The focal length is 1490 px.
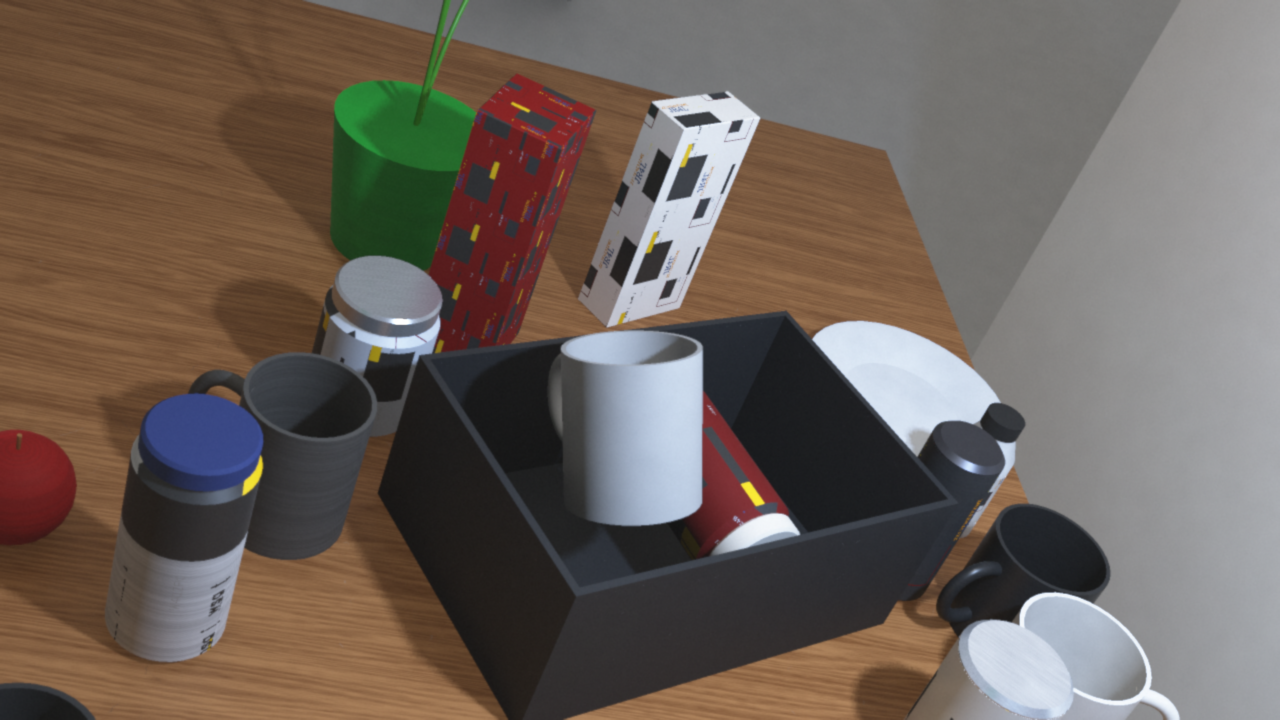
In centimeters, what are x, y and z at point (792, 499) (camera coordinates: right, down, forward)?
(11.2, 10.2, 109.7)

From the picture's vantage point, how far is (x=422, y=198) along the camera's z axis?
111.4 centimetres

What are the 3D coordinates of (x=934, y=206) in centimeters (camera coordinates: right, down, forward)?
(58.3, -30.4, 295.8)

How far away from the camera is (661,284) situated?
4.004ft

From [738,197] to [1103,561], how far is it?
1.818 feet

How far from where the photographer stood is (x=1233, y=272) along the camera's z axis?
139.3cm

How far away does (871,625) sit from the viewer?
1.032 metres

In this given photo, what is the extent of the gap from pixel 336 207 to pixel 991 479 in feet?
1.743

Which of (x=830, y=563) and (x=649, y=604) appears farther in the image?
(x=830, y=563)

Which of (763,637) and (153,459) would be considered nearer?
(153,459)

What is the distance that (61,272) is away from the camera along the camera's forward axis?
3.440 feet

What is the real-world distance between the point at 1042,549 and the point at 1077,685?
0.359 ft

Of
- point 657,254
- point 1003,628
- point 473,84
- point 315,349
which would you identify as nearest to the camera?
point 1003,628

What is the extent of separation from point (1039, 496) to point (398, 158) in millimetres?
875

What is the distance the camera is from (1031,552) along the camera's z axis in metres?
1.088

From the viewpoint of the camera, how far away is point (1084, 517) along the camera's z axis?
5.076ft

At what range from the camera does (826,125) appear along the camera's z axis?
10.130 ft
